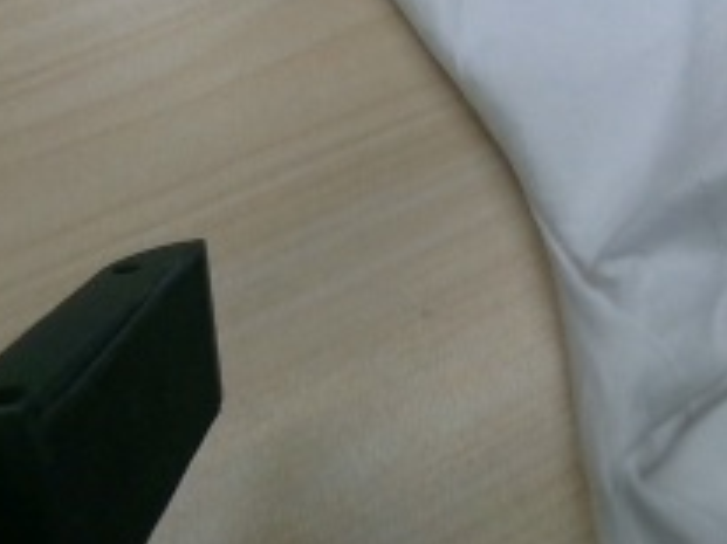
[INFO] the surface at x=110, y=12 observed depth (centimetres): 18
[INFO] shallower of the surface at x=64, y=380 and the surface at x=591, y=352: surface at x=64, y=380
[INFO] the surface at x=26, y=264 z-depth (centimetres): 15
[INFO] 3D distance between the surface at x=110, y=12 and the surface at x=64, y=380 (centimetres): 13
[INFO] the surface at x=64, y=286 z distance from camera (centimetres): 14
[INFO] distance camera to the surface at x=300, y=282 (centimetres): 14
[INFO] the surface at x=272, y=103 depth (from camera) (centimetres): 16
